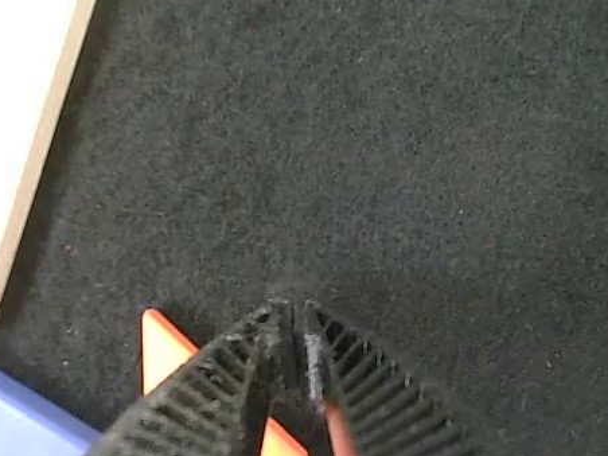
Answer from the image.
<question>Give me the range from the camera to the spot at (144, 18).</question>
<answer>about 13.8 centimeters</answer>
<question>What is the distance between the camera and the spot at (128, 303)?</question>
<answer>about 14.0 centimeters</answer>
<question>i need the depth for the spot at (497, 397)</question>
<answer>about 14.2 centimeters</answer>
<question>camera to the purple triangle seen at (14, 441) distance pls</question>
<answer>about 13.0 centimeters</answer>
<question>Give me the depth of the spot at (509, 431).</question>
<answer>about 14.2 centimeters</answer>
<question>Distance of the spot at (519, 176) from the lens?</question>
<answer>about 14.1 centimeters</answer>
